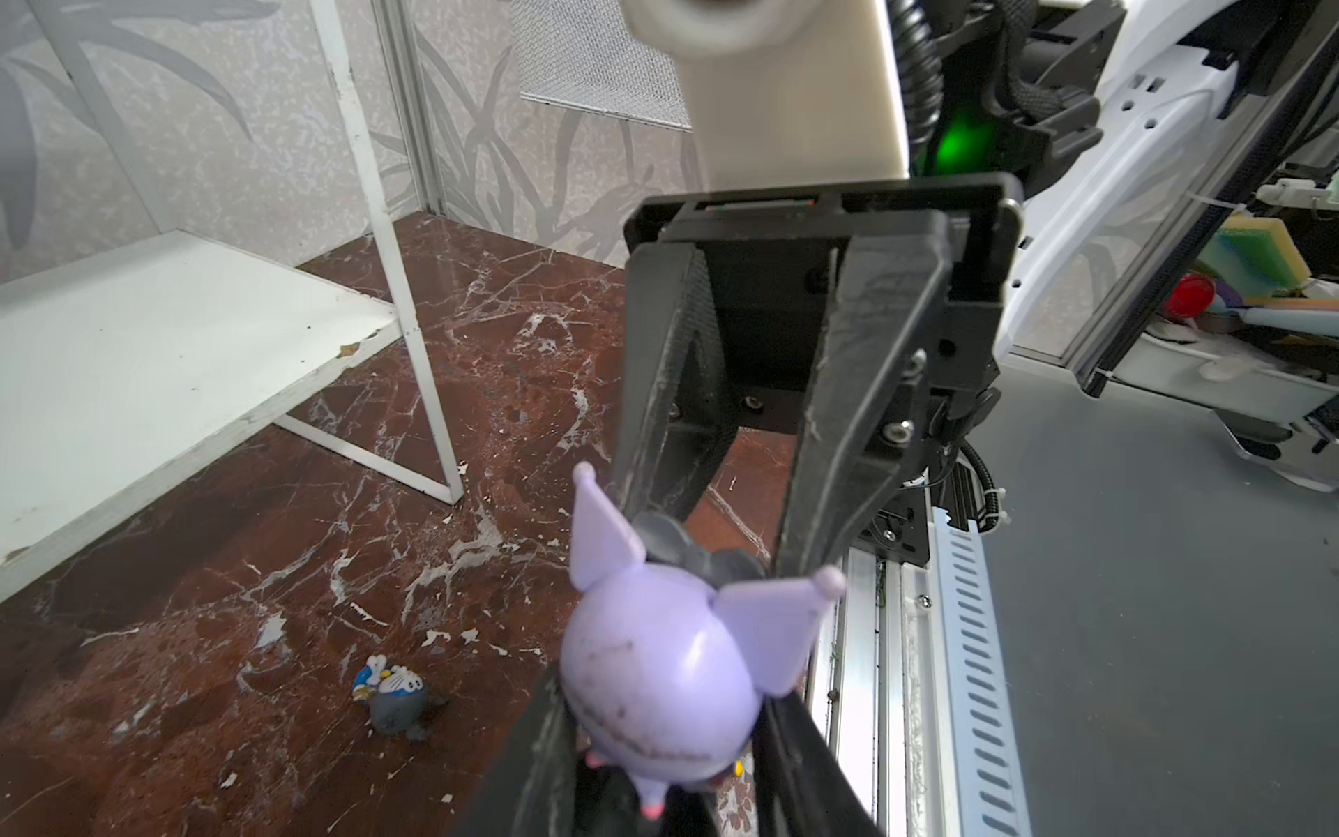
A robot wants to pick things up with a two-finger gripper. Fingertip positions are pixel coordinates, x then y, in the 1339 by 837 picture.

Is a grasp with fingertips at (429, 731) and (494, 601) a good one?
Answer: No

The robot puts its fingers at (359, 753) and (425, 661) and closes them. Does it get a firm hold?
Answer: Yes

